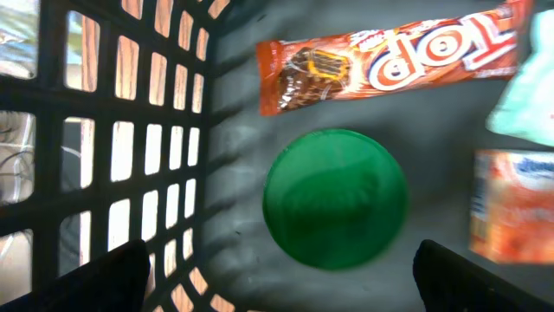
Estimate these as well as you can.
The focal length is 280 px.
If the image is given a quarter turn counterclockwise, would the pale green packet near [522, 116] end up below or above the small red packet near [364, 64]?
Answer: above
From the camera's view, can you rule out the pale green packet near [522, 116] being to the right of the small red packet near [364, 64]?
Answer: no
